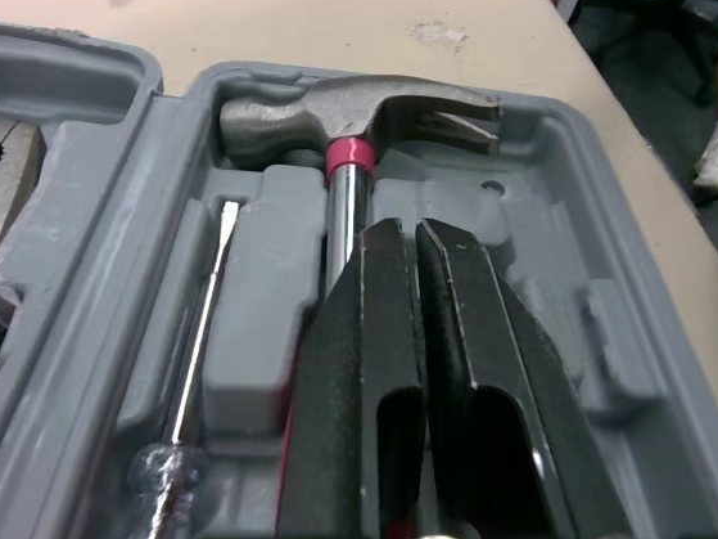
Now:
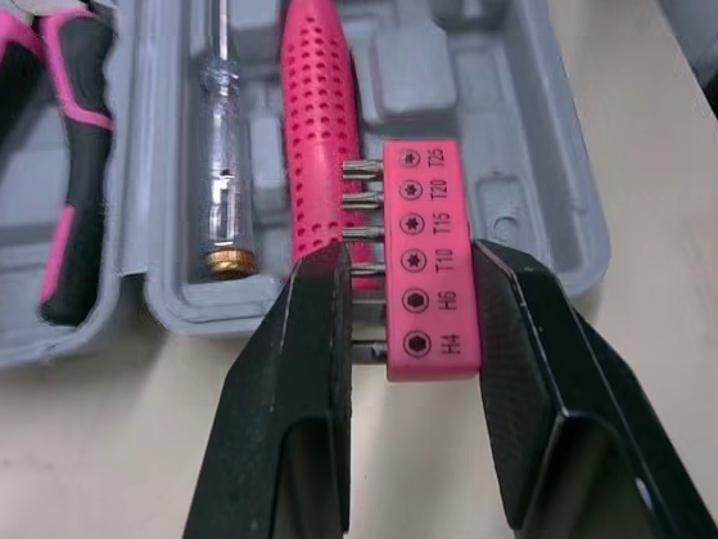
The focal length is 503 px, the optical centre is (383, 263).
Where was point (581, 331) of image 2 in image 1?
on the gripper
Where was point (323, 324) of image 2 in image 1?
on the gripper
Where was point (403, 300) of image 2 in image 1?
out of view
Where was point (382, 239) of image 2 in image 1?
out of view
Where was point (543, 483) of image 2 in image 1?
on the gripper
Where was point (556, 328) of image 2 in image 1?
on the gripper
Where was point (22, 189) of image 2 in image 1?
out of view
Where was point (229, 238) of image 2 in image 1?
out of view
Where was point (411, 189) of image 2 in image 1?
out of view
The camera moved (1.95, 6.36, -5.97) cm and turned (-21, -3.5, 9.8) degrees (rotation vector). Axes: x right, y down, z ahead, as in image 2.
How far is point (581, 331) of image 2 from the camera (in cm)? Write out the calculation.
Same point in image 1: it moves with the camera, so can't triangulate
Estimated depth ≈ 6.6 cm
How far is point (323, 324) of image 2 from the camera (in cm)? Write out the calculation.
Same point in image 1: it moves with the camera, so can't triangulate
Estimated depth ≈ 6.7 cm
